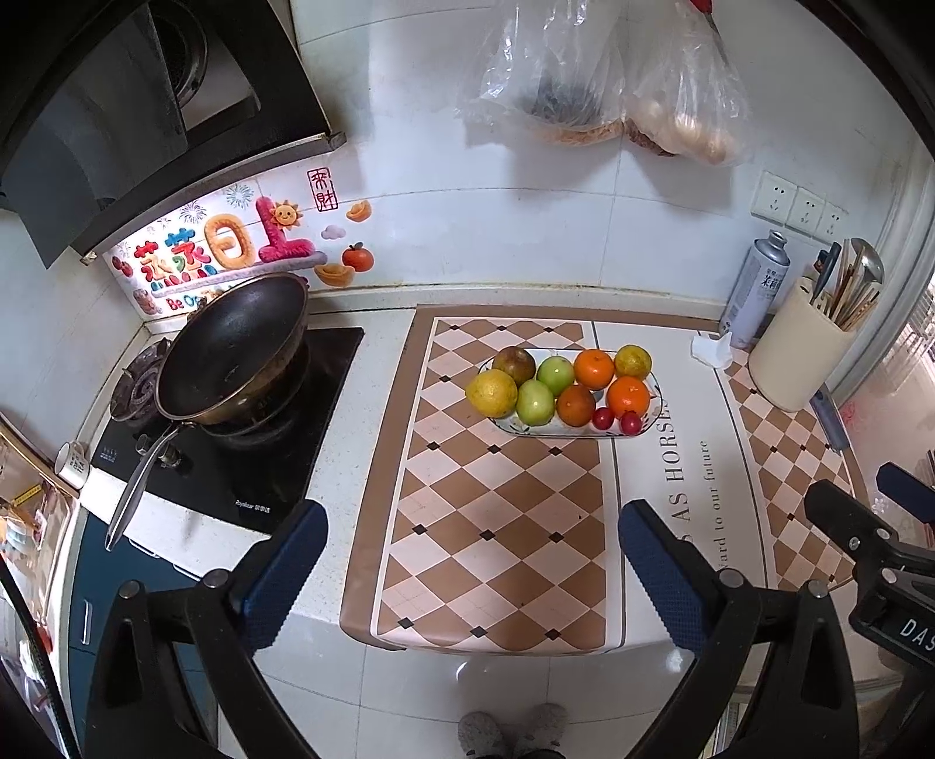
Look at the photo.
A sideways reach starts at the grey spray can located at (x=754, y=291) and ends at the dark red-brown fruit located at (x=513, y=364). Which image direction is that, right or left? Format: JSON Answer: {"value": "left"}
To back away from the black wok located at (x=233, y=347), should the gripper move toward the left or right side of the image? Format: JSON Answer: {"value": "right"}
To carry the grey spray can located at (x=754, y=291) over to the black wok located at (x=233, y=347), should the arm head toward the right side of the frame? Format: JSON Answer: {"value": "no"}
